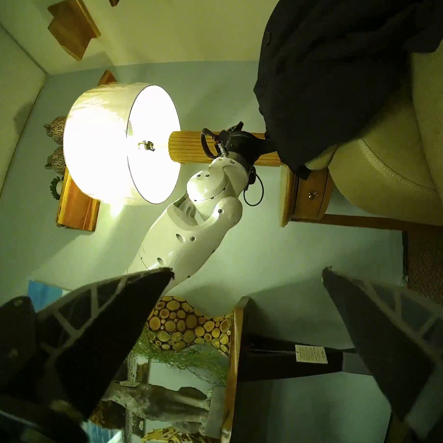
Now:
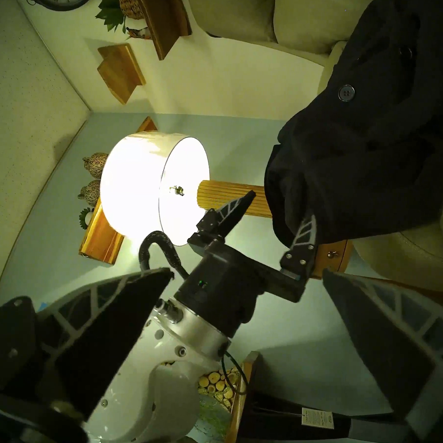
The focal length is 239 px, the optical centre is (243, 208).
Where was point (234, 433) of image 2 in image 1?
[233, 378]
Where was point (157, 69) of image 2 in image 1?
[111, 18]
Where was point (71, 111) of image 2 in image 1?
[26, 78]
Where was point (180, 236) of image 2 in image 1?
[156, 193]
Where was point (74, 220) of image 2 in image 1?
[46, 192]
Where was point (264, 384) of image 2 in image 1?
[256, 326]
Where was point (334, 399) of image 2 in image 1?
[324, 333]
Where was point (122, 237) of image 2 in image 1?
[98, 202]
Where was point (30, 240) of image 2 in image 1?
[7, 220]
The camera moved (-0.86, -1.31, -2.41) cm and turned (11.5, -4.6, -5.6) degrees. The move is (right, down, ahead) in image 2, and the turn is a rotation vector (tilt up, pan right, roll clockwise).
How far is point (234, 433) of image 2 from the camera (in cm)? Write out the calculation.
Same point in image 1: (233, 378)
Lens distortion: too large to triangulate
Depth by eye ~ 57.0 cm
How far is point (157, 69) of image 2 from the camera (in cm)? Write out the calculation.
Same point in image 1: (111, 18)
Lens distortion: too large to triangulate
Depth by eye ~ 142.5 cm
